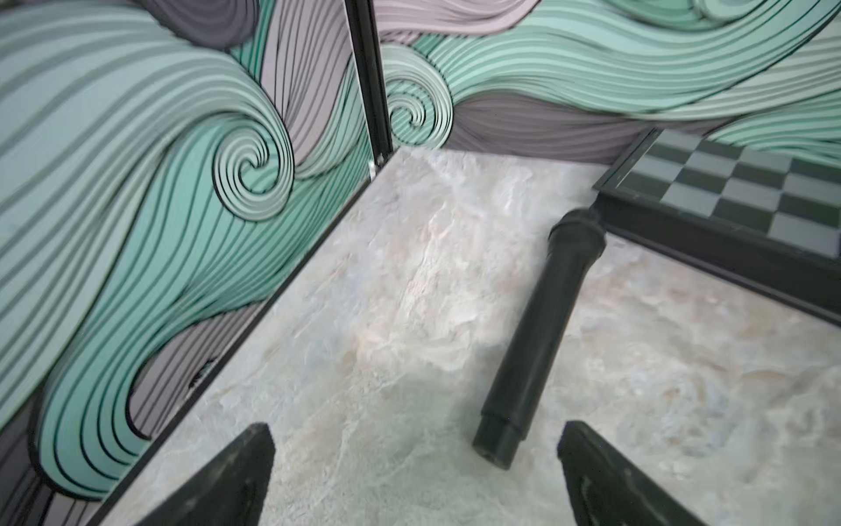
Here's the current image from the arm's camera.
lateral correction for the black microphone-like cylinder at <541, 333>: right
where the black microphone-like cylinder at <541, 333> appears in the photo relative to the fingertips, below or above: above
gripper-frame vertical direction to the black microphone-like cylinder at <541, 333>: down
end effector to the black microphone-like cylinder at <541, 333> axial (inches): 4.5
